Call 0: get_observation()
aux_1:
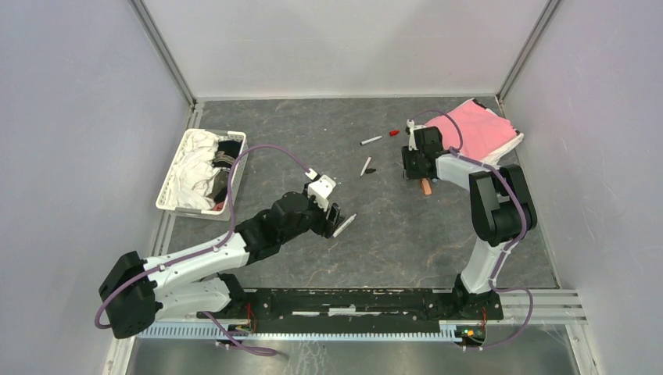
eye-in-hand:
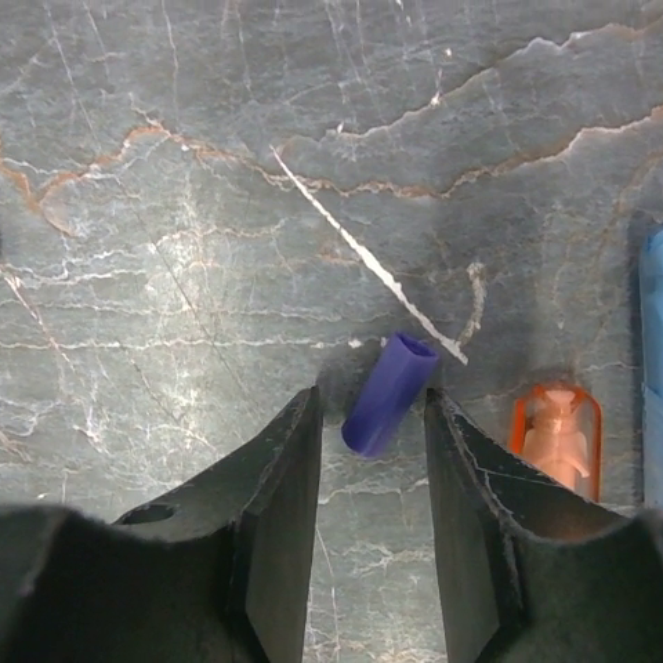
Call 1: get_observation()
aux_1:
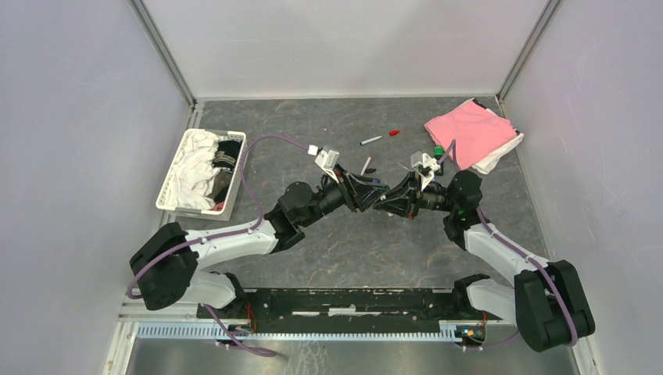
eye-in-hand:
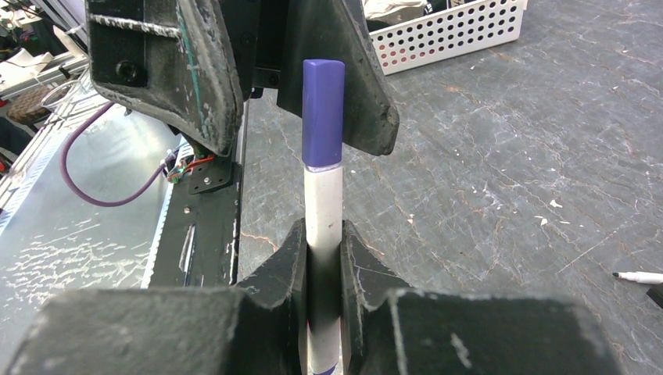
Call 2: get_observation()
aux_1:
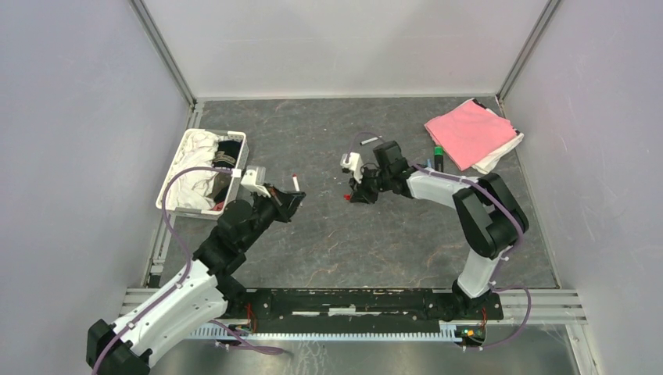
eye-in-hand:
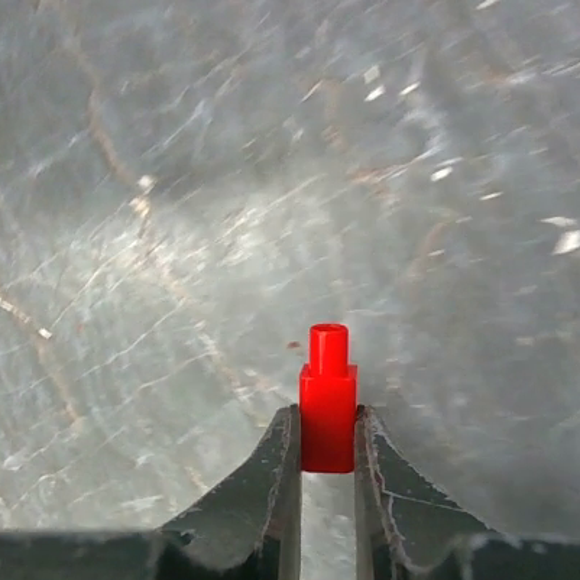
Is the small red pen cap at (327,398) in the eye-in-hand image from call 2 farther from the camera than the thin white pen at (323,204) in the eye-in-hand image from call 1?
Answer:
Yep.
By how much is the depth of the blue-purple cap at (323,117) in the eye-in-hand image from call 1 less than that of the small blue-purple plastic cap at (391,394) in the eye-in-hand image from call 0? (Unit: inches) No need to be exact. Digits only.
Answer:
2
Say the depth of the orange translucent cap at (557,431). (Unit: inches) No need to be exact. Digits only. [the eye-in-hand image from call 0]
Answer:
6
